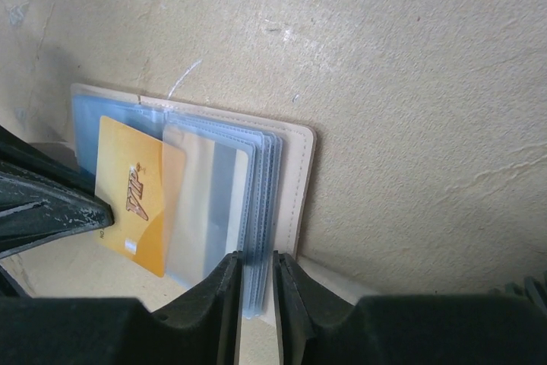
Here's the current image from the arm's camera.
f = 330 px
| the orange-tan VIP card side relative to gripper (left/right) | Left. |
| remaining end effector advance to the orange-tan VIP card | 0.050 metres. |
